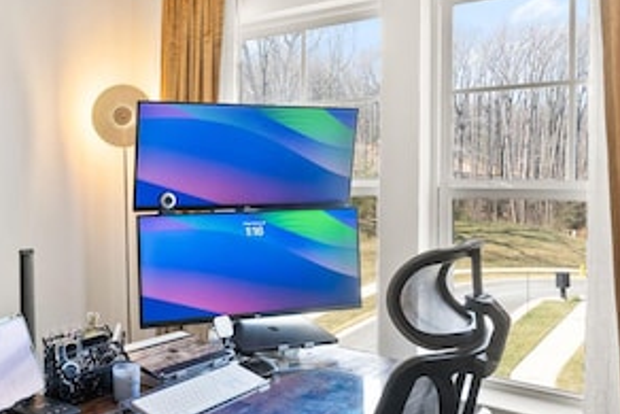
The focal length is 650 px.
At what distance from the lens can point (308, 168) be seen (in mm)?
2385

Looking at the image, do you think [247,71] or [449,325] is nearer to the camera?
[449,325]

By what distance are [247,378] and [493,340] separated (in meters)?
0.86

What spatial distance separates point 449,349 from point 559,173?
1361mm

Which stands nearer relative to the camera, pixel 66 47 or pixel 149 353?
pixel 149 353

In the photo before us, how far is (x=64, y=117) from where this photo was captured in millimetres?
2811

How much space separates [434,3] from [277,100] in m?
0.77

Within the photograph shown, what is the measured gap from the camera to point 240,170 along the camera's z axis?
2255 millimetres

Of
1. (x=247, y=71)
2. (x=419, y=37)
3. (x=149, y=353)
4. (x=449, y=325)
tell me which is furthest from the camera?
(x=247, y=71)

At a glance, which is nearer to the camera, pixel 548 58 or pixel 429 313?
pixel 429 313

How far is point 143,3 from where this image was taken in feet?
10.3

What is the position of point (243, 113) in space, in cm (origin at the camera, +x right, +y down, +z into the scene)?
(-24, -33, 228)

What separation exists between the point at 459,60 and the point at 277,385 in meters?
1.39

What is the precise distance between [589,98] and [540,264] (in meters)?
0.62

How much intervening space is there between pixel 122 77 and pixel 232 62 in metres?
0.69

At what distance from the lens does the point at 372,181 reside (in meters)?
2.76

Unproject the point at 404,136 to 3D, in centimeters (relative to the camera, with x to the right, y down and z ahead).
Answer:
(32, -26, 253)

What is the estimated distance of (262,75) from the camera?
117 inches

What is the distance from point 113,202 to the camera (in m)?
3.09

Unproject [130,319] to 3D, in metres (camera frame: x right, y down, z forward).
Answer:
(-0.90, 0.56, 3.15)

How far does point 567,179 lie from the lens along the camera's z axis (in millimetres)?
2407

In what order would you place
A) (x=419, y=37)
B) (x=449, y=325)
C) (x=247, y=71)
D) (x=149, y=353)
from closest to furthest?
(x=449, y=325), (x=149, y=353), (x=419, y=37), (x=247, y=71)

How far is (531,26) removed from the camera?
2460 mm
